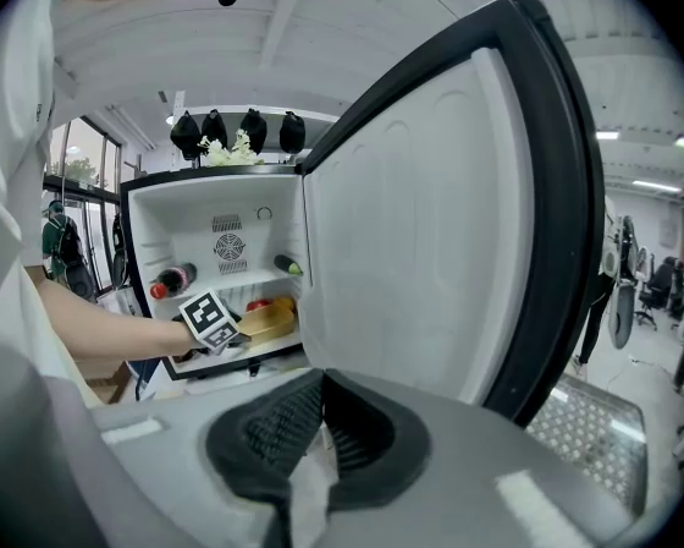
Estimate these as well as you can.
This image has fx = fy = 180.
Input: what depth is the spot at pixel (236, 360) at
[inches] Round it.
Output: 15 in
Input: More than 10 in between the camera and the spot at pixel (332, 313)? Write 1 for yes and 0 for no.
Output: 1
Input: Estimate depth: the spot at pixel (163, 209). [inches] Round it.
Output: 14 in
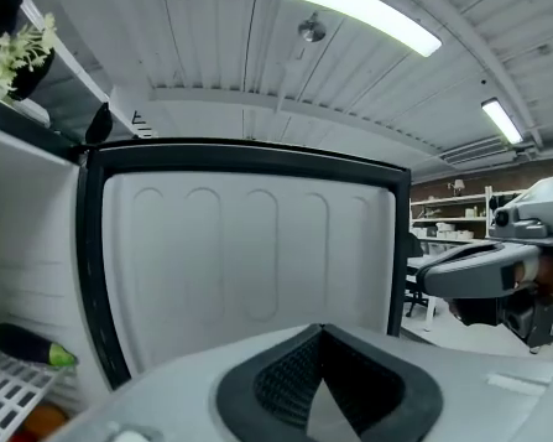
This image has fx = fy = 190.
Input: what depth is the spot at pixel (196, 110) at
[inches] Round it.
Output: 104 in
Input: More than 40 in between the camera and the spot at pixel (474, 222)? Write 1 for yes and 0 for no.
Output: 1
Input: Estimate depth: the spot at pixel (246, 69). [inches] Round it.
Output: 74 in
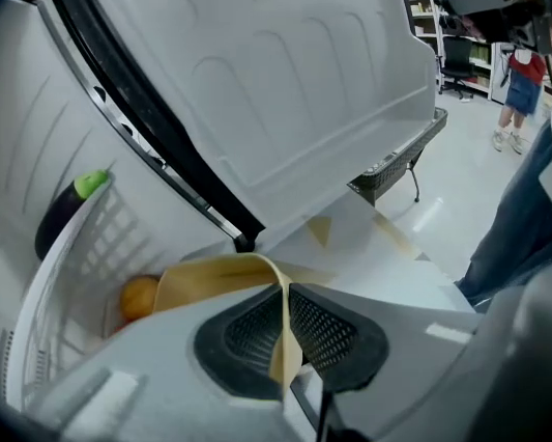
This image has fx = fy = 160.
Input: what depth is the spot at pixel (340, 161) at
[inches] Round it.
Output: 8 in
Input: More than 13 in between the camera and the spot at pixel (356, 88)? Write 1 for yes and 0 for no.
Output: 0
Input: Estimate depth: the spot at pixel (280, 148). [inches] Round it.
Output: 7 in
